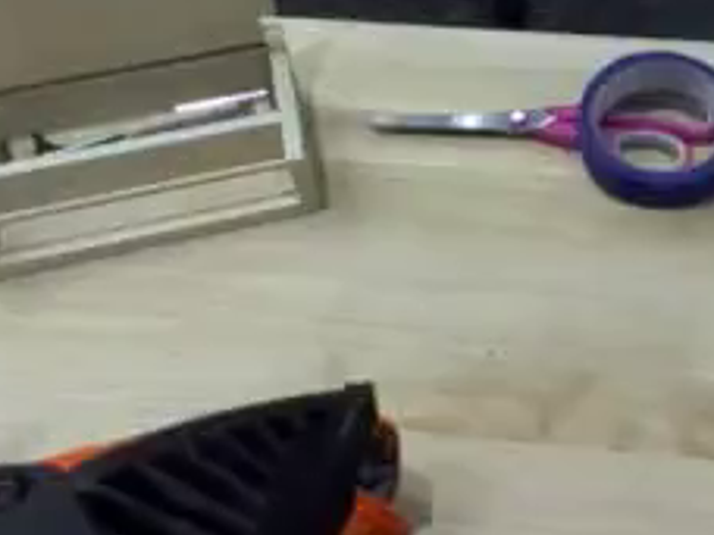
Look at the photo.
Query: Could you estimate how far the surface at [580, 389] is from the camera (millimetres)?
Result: 556
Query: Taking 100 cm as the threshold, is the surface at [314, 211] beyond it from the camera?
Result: no
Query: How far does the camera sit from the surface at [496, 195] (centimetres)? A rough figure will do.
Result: 66
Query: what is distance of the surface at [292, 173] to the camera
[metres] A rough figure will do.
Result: 0.65
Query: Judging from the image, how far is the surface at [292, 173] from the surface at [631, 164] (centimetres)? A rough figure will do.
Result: 19
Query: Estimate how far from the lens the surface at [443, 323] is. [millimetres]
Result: 603
